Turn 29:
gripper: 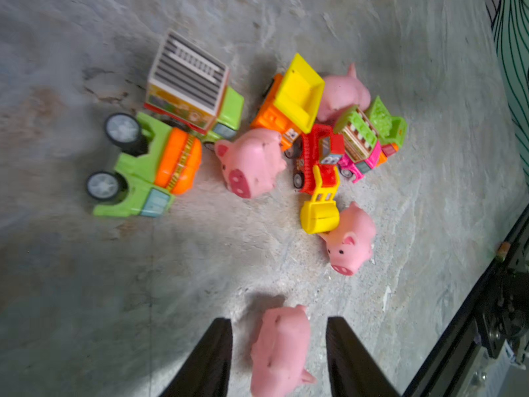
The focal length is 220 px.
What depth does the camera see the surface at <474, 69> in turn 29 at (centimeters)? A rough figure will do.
34 cm
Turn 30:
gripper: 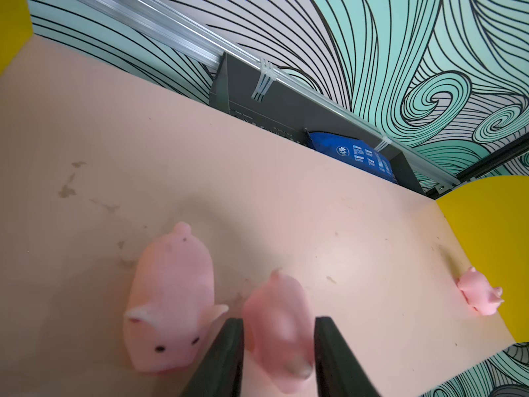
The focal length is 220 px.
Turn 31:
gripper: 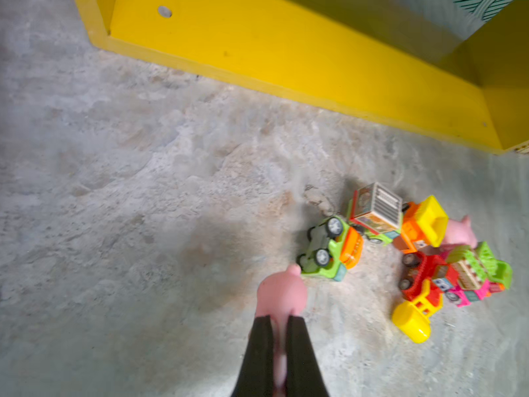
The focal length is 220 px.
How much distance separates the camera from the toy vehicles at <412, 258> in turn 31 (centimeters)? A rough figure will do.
19 cm
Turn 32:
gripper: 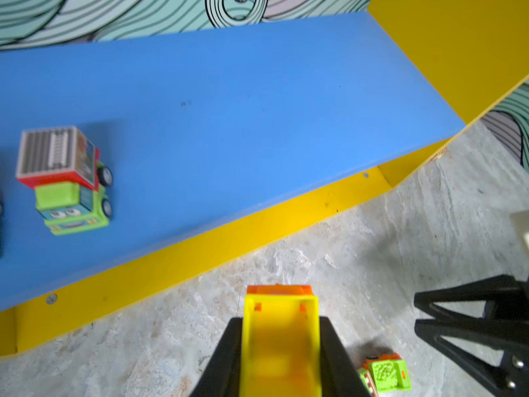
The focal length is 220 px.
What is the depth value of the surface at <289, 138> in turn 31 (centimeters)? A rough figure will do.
20 cm
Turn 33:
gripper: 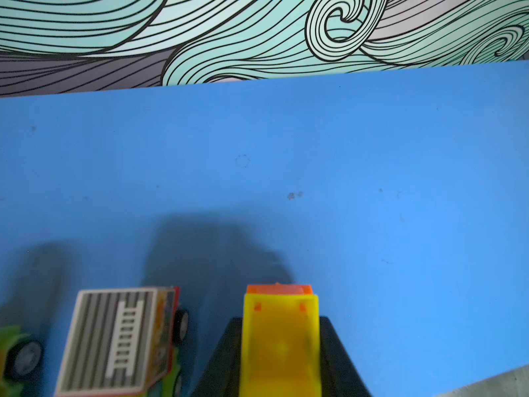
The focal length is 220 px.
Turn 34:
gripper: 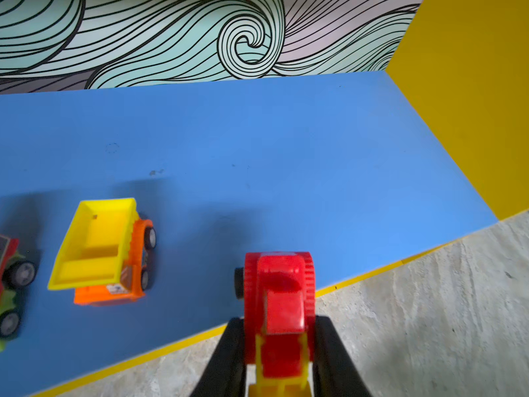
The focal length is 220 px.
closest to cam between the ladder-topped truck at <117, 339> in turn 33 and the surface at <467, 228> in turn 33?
the ladder-topped truck at <117, 339> in turn 33
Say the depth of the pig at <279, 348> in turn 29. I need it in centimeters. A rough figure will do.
12 cm
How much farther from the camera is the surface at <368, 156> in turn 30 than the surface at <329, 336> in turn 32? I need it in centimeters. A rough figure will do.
31 cm
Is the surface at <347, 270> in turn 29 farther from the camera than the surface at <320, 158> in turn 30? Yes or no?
no
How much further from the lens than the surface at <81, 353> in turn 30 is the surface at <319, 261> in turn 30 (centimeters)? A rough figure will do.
8 cm
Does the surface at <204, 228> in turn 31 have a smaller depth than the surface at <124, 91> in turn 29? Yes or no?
no
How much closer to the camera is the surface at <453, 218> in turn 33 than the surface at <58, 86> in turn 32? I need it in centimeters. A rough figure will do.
6 cm
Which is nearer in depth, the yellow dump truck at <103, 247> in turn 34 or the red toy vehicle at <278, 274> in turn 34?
the red toy vehicle
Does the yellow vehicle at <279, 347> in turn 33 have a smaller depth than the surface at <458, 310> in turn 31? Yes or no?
yes
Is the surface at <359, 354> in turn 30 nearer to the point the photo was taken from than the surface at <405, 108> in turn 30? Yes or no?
yes
